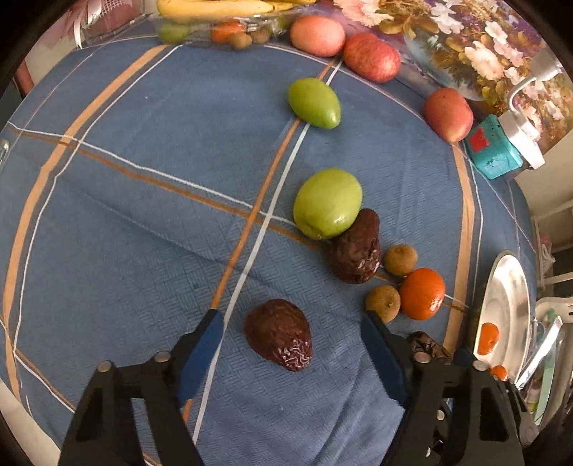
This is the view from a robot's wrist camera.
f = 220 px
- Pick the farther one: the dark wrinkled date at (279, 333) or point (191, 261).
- point (191, 261)
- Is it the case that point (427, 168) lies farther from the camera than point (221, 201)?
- yes
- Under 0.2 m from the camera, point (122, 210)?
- yes
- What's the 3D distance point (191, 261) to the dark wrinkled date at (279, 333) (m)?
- 0.069 m
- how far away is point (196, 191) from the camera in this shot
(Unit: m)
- 0.136 m
